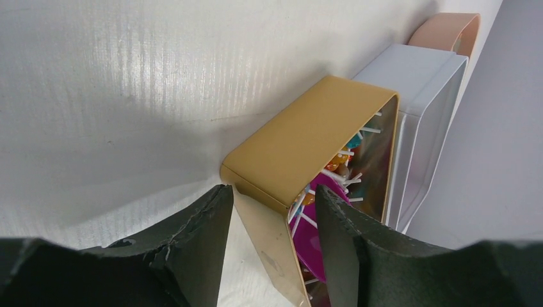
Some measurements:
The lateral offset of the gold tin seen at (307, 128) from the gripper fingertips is 1.9 cm right.
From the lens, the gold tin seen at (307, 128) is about 15.6 cm away.
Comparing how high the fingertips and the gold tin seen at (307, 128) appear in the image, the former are lower.
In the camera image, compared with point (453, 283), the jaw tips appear higher.
